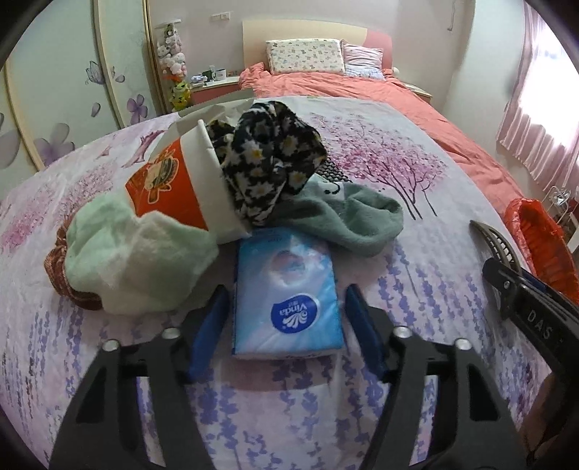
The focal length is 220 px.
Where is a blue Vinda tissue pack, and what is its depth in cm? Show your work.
Position in the image: (288, 289)
Edges: (234, 293), (337, 293)
Size in the image = 337 - 234 = 103 px
Real size ~ 5.1 cm
Distance from the camera = focal length * real size / size in the image = 220 * 5.1 / 103 = 10.9 cm
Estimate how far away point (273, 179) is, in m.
0.094
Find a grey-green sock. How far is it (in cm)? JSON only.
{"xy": [347, 221], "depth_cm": 12.9}
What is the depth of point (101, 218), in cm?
10.0
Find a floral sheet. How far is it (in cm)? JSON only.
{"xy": [416, 253], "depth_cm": 14.3}
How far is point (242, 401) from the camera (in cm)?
8.7
